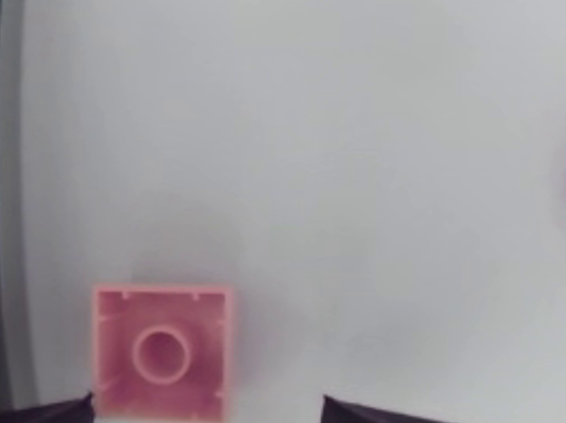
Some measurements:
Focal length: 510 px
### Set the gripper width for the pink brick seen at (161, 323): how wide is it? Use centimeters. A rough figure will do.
about 3 cm

